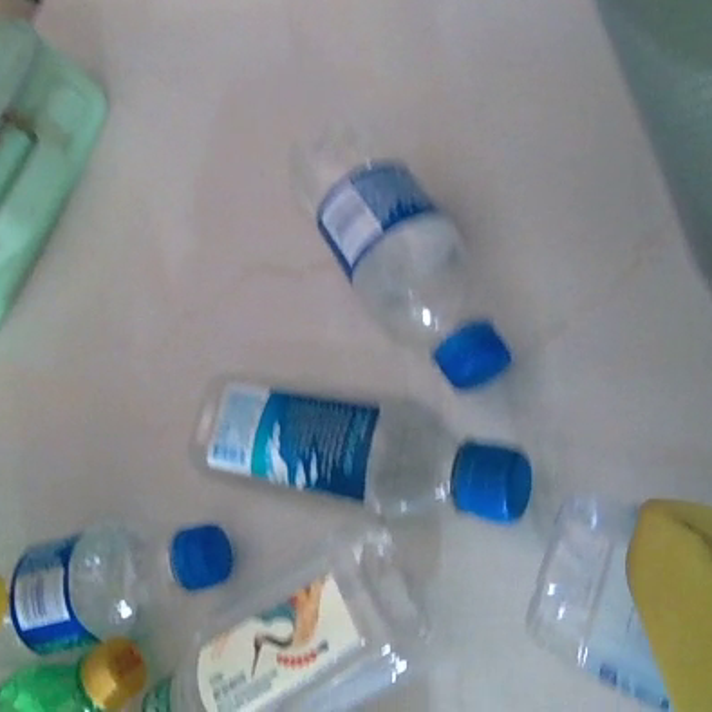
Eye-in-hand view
Operator: Sliding the white-capped bottle at (x=327, y=635) toward the blue cap at (x=492, y=477)? Push it right or left, as the camera sees it?
Robot: right
Operator: If the picture were gradually cropped from its left side, which of the blue cap at (x=492, y=477) or the white-capped bottle at (x=327, y=635) would survive longer?
Robot: the blue cap
